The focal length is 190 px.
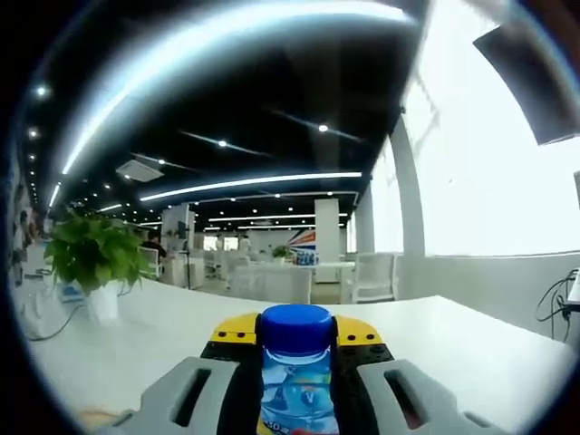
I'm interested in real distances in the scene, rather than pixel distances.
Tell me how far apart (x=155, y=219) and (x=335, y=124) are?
5451mm

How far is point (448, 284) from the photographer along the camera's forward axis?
49.07 inches

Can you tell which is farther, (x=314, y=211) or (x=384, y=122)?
(x=314, y=211)

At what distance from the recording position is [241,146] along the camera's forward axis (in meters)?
3.179

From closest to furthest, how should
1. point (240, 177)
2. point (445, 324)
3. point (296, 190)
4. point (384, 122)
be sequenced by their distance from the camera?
point (445, 324)
point (384, 122)
point (240, 177)
point (296, 190)

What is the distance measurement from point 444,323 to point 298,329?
59.1 centimetres

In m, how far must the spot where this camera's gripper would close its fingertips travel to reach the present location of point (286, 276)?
0.896

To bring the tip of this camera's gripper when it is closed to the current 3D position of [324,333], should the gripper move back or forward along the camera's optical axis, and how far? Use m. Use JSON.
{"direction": "back", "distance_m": 0.042}

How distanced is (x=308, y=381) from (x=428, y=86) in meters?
2.356

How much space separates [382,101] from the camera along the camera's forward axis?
2226 millimetres

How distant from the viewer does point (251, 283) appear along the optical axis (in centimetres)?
101.3

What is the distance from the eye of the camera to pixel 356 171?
4162 mm

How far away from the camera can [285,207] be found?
5212 mm

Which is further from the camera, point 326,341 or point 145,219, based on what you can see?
point 145,219

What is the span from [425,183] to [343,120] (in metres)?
1.660

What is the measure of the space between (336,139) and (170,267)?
4.087 meters

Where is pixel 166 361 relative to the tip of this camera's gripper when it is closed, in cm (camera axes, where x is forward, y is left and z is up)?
(11.8, 28.3, -23.0)

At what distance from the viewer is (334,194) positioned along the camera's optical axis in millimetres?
5075

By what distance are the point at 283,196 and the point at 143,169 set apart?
3578mm

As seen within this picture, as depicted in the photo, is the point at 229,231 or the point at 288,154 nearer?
the point at 288,154

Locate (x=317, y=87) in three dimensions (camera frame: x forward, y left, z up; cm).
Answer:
(207.2, -26.2, 179.7)

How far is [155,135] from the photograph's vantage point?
239.0cm

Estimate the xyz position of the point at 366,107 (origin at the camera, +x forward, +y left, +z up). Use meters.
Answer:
(2.386, -1.038, 1.749)

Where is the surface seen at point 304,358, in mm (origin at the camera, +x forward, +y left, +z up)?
(82, -4, -70)

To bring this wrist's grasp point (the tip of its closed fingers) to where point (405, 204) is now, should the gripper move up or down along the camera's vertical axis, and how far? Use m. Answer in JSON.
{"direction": "up", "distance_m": 0.318}

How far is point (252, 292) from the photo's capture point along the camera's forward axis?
0.993 m

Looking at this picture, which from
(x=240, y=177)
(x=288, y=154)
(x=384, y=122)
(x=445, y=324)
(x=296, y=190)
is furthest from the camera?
(x=296, y=190)
